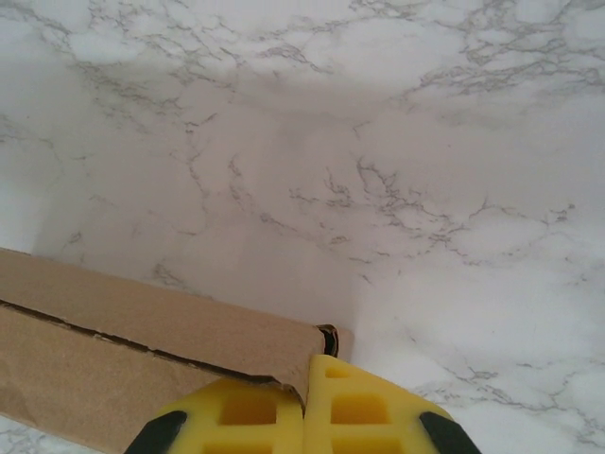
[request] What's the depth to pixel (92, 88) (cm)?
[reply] 33.8 centimetres
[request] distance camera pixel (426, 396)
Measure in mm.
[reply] 246 millimetres
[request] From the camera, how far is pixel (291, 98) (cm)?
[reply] 29.8 centimetres
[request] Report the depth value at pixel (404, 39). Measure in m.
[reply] 0.288 metres
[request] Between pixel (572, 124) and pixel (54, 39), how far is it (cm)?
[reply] 45.1 centimetres
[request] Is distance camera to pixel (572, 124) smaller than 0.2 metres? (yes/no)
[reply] no
